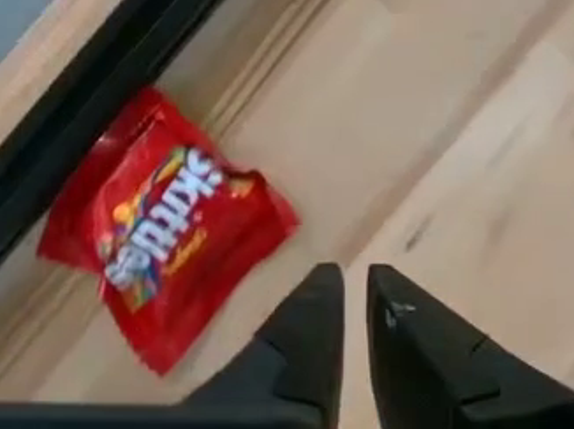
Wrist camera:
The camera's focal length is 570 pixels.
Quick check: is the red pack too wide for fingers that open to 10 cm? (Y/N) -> N
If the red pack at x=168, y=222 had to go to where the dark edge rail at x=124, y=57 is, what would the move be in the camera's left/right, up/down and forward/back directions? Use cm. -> left: 1.5 cm; up: 5.5 cm; forward: 0.1 cm
